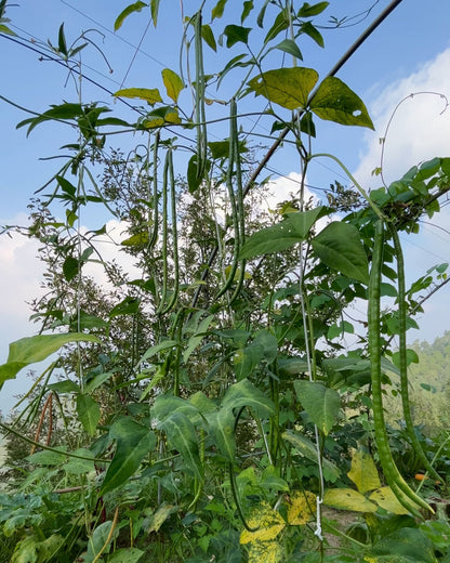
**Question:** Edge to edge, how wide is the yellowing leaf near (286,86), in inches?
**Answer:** 2.4 in wide.

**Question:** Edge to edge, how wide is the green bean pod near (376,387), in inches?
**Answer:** 0.4 in wide.

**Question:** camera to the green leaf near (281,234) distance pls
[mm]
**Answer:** Estimated at 781 mm.

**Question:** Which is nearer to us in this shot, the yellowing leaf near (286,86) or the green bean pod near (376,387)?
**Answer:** Going with the green bean pod.

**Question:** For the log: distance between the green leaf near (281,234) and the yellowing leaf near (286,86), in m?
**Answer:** Around 0.246 m.

